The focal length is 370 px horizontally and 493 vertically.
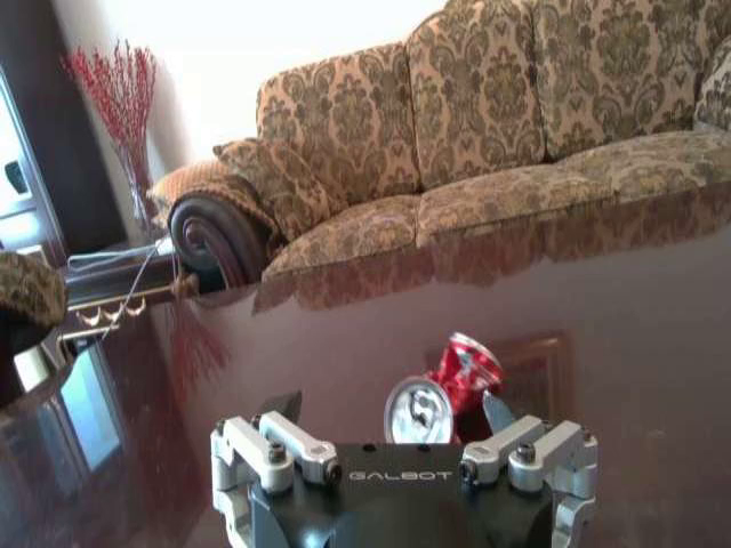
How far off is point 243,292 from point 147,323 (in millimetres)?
195

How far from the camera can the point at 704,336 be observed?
33.1 centimetres

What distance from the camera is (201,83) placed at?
205.6 cm

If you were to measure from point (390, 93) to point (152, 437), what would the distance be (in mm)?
1480

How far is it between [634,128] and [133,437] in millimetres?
1756

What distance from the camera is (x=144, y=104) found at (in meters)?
2.046

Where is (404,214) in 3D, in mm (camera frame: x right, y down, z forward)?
(124, -181, 1329)

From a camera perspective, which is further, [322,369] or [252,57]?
[252,57]

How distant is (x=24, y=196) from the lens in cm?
195.9

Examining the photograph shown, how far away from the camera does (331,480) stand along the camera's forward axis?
129 mm

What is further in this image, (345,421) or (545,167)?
(545,167)

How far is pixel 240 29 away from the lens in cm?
195.3

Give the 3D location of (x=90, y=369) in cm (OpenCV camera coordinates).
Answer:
(-47.8, 11.3, 62.8)

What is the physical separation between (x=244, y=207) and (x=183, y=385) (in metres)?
0.856

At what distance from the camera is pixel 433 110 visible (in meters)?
1.611

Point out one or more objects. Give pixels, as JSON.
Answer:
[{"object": "can", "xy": [440, 393]}]

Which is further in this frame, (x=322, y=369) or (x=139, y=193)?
(x=139, y=193)

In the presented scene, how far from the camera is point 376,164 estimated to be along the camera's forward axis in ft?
5.453
